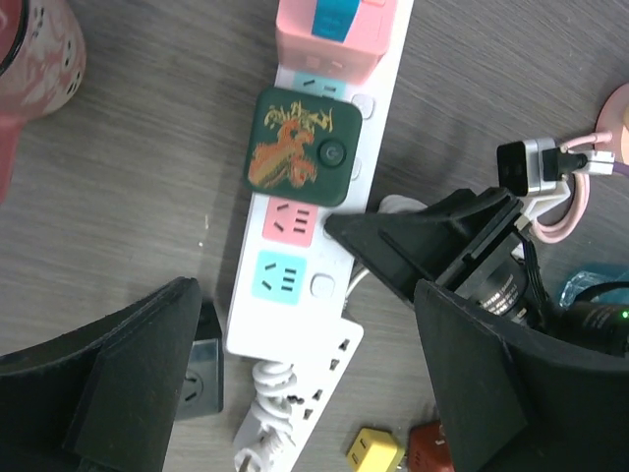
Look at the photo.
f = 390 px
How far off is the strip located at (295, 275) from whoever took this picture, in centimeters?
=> about 26.1 cm
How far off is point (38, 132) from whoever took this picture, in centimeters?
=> about 24.0 cm
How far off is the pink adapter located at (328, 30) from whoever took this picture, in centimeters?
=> about 18.1 cm
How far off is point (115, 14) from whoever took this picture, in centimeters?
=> about 23.9 cm
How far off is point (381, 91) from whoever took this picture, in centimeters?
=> about 24.7 cm
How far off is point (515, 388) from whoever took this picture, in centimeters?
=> about 7.6 cm
